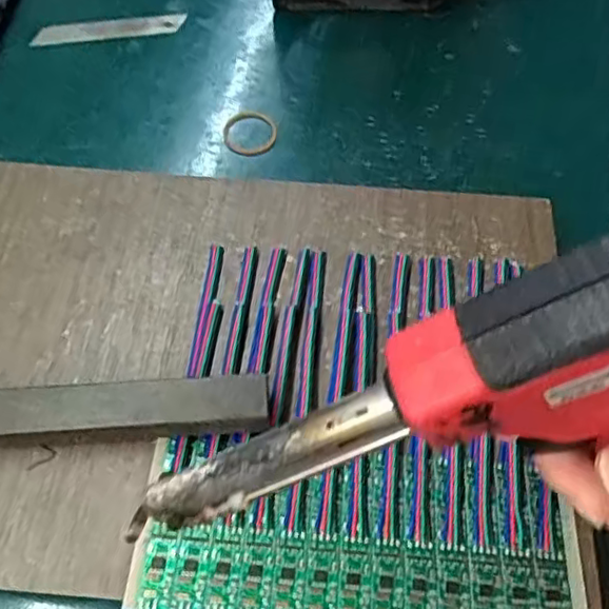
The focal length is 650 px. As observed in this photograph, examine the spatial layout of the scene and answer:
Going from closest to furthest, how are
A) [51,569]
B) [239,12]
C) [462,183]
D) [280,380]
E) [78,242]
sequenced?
[51,569] < [280,380] < [78,242] < [462,183] < [239,12]

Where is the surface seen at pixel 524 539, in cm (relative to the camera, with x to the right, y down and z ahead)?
(8.3, 8.9, 24.5)

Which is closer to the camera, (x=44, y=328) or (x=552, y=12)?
(x=44, y=328)

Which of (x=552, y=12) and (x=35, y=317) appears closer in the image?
(x=35, y=317)

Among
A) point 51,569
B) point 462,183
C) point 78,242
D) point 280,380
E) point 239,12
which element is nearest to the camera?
point 51,569

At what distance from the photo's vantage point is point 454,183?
1.240 feet

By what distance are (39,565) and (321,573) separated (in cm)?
10.6

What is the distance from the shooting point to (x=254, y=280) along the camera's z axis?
0.994ft

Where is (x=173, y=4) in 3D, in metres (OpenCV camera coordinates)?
(-0.090, -0.206, 0.446)

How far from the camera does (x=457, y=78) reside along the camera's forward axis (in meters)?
0.42

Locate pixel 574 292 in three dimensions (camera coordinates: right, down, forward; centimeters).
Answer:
(6.3, -0.3, 15.1)

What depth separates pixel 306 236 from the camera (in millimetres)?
316

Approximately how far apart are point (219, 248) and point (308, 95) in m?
0.15

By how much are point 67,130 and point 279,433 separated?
0.926 feet

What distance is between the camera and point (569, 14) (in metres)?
0.44

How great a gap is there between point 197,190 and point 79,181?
0.202 ft

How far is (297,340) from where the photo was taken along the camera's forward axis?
287mm

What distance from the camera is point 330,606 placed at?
0.23 m

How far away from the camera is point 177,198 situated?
1.074 ft

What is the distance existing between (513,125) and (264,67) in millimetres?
161

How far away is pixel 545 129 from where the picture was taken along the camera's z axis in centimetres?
39.8

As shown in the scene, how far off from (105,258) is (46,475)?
0.10 meters

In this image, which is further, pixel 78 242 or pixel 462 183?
pixel 462 183
